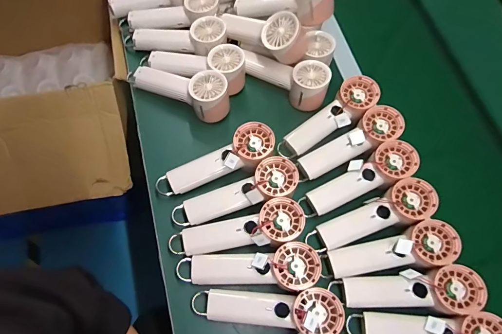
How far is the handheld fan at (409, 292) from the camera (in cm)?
45.4
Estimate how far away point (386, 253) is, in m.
0.454
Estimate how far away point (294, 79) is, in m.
0.550
